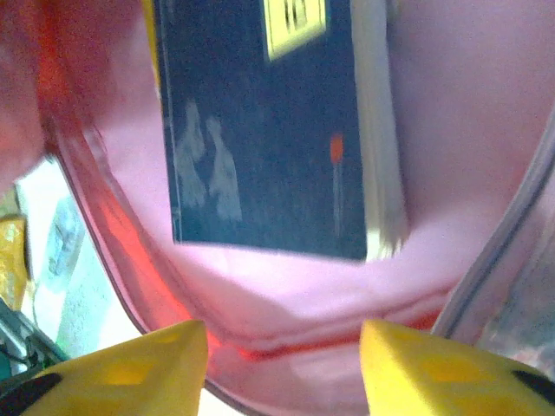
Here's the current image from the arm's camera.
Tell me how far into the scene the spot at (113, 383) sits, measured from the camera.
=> 65 millimetres.
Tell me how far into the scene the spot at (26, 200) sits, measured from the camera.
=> 477 millimetres.
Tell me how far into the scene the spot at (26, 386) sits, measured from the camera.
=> 60 millimetres.
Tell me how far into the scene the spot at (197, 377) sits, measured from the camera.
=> 85 millimetres.
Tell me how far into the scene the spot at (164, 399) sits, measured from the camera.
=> 63 millimetres.
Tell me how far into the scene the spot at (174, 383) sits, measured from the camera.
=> 68 millimetres.
